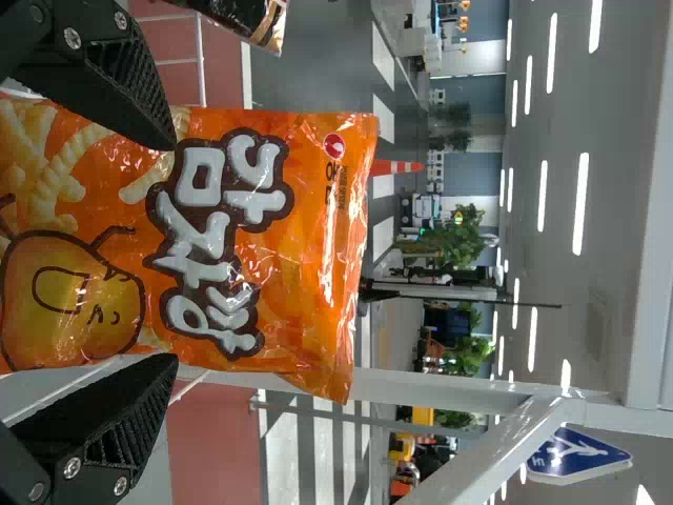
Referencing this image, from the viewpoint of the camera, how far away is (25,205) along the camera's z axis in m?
0.19

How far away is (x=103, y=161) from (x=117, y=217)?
0.089 ft

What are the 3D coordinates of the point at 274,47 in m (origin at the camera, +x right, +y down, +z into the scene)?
(-0.039, -0.120, 0.243)

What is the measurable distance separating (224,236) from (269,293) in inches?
1.46

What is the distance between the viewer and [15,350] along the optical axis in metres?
0.20

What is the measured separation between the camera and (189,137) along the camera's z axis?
0.21m

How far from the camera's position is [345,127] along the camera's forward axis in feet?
0.78

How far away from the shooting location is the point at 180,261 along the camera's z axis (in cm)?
20.4

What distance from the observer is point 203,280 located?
20.7 cm

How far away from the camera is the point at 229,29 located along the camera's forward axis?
0.765ft

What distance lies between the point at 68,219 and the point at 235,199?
77 mm

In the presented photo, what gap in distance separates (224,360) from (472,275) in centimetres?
315.9

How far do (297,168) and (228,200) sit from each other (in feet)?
0.13

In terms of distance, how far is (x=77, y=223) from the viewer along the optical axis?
7.60 inches

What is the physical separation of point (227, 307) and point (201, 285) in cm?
1.7

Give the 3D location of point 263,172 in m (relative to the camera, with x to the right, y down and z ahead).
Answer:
(-0.040, -0.040, 0.213)

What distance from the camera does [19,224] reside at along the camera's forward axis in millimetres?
190

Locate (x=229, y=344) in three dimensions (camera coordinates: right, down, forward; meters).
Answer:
(-0.058, 0.049, 0.216)
